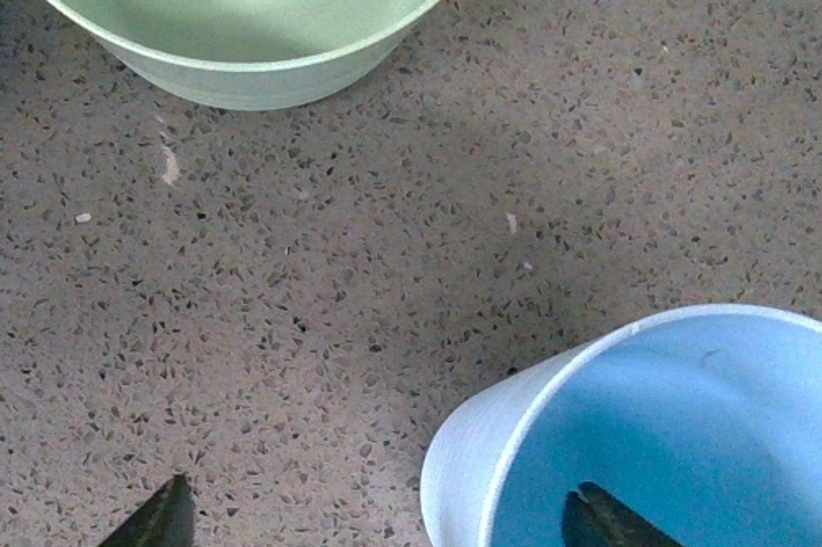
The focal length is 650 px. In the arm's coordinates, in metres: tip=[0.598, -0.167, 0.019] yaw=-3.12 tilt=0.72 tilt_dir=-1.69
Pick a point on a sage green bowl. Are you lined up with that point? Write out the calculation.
Sage green bowl: at (227, 36)
Where the gripper would land if lowered vertically: (310, 494)
Offset right in the image ≈ -0.027 m
Offset up in the image ≈ 0.123 m
Image right, in the arm's axes = (cos(yaw), sin(yaw)) = (cos(-3.12), sin(-3.12)) = (-1.000, -0.022)
Image up, in the arm's axes = (-sin(yaw), cos(yaw)) = (0.022, -1.000)
Move = offset right × image right + offset up × image up = -0.027 × (-1.000, -0.022) + 0.123 × (0.022, -1.000) = (0.030, -0.122) m
New position = tip + move = (0.598, -0.167) + (0.030, -0.122) = (0.628, -0.289) m
Distance to move = √(0.030² + (-0.122)²) = 0.126 m
Lined up (within 0.02 m)? 0.126 ≥ 0.02, so no
